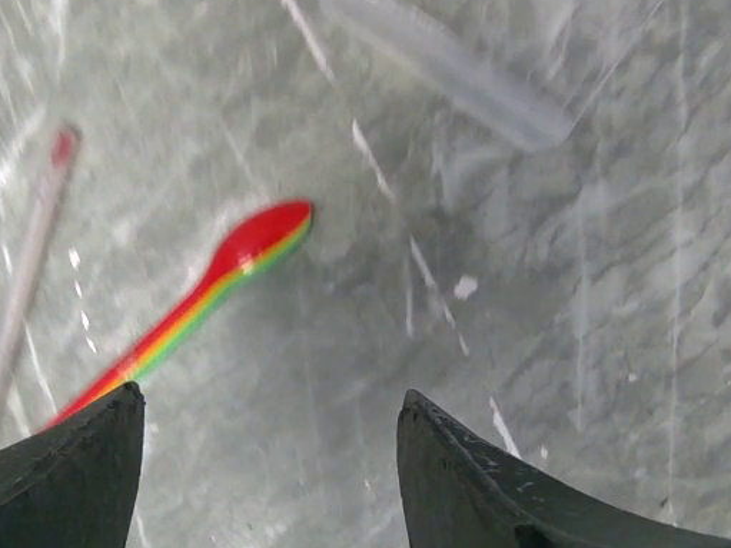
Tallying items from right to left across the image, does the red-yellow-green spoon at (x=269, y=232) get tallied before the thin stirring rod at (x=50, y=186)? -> yes
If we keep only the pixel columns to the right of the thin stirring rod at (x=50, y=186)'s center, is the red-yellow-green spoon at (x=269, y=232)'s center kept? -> yes
